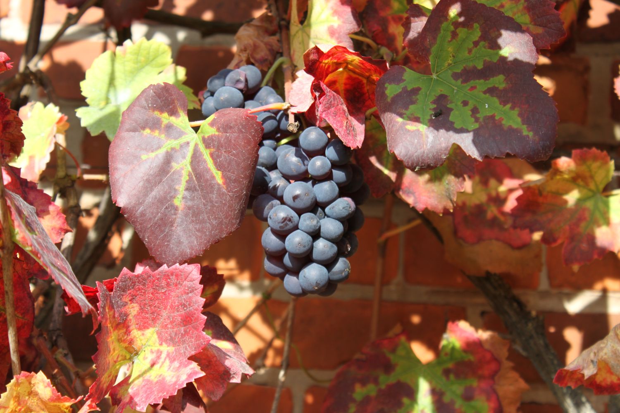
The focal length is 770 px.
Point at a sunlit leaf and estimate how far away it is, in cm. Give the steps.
Position in the image: (126, 81)
Edges: (77, 115), (170, 52)
Size in the image = √((170 − 77)² + (115 − 52)²) = 112 px
True size ≈ 7.3 cm
Depth = focal length × true size / size in the image = 770 × 7.3 / 112 = 50.2 cm
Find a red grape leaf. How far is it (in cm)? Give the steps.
Position in the image: (182, 173)
Edges: (173, 86), (187, 258)
Size in the image = √((187 − 173)² + (258 − 86)²) = 173 px
True size ≈ 9.0 cm
Depth = focal length × true size / size in the image = 770 × 9.0 / 173 = 40.1 cm
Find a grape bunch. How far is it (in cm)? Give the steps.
Position in the image: (297, 189)
Edges: (243, 67), (336, 286)
Size in the image = √((336 − 243)² + (286 − 67)²) = 238 px
True size ≈ 13.1 cm
Depth = focal length × true size / size in the image = 770 × 13.1 / 238 = 42.4 cm
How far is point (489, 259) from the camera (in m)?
0.532
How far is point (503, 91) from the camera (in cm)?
39.5
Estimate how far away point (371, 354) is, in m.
0.525
